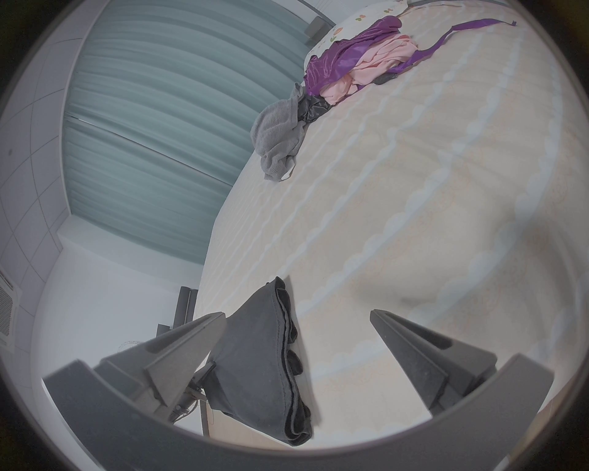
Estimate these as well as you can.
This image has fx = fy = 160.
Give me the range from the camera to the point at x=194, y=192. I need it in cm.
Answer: 158.3 centimetres.
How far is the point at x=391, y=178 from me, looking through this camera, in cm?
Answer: 14.7 centimetres.
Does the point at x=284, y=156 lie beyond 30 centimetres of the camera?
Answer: Yes.
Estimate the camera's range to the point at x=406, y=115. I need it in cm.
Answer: 14.4 centimetres.
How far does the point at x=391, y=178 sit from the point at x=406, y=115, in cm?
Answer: 9.9 centimetres.
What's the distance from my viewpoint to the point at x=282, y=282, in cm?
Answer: 22.7 centimetres.
